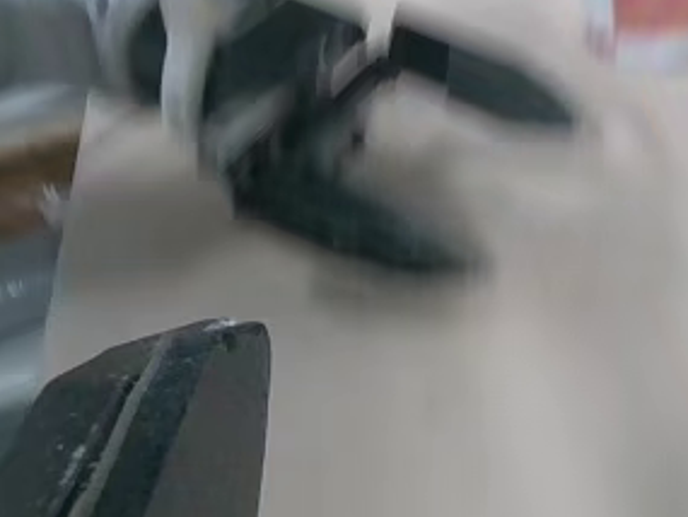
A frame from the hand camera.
The surface at (631,107) — depth? Reply in plain English.
Maybe 34.9 cm.
From where this photo was taken, how far away is the surface at (331,107)? Reply in plain English.
31.1 cm from the camera.
Which one is less deep in the scene, the surface at (348,146) or the surface at (129,501)? Reply in plain English.
The nearer one is the surface at (129,501).
Give the 3D distance separating the surface at (18,503) and the surface at (184,6). Reply in plain English.
Straight line: 24.1 cm.
